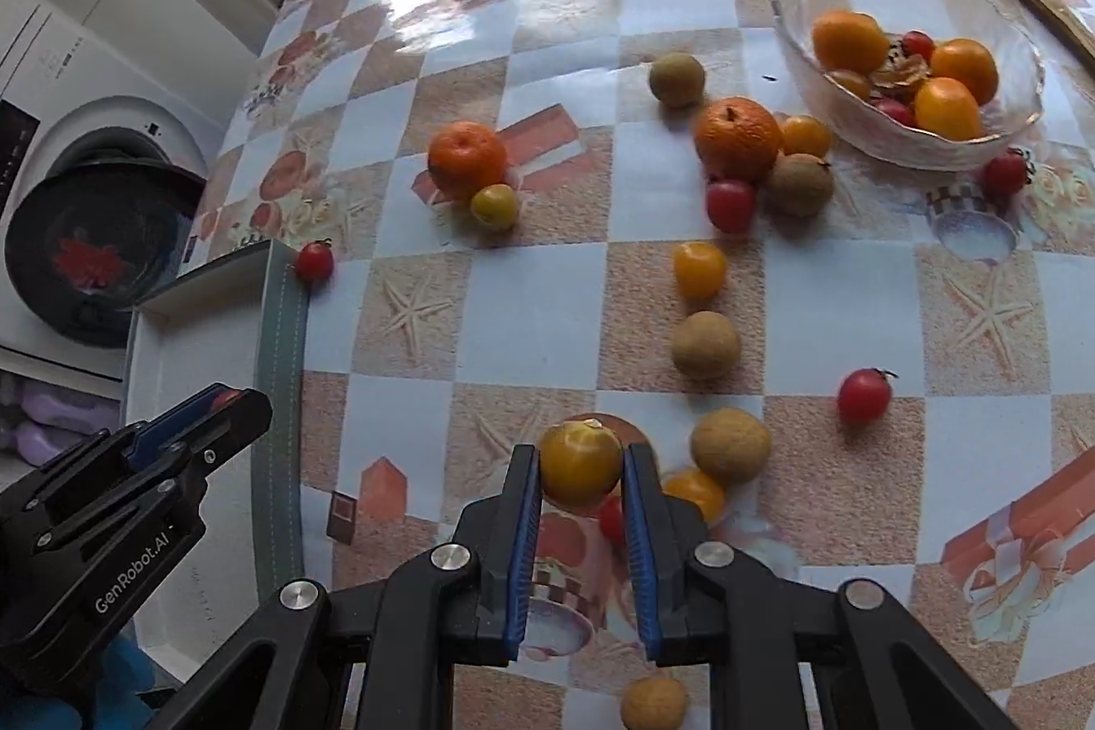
The distance of the brown round fruit at (729, 446) from the big orange at (738, 139) is about 4.5in.
The z-distance from the camera to the big orange is 6.9in.
The real-world width of the yellow-orange tomato at (581, 462) is close to 0.7in.
distance from the yellow tomato at (495, 207) to the yellow-orange tomato at (581, 462) is roughly 5.6in
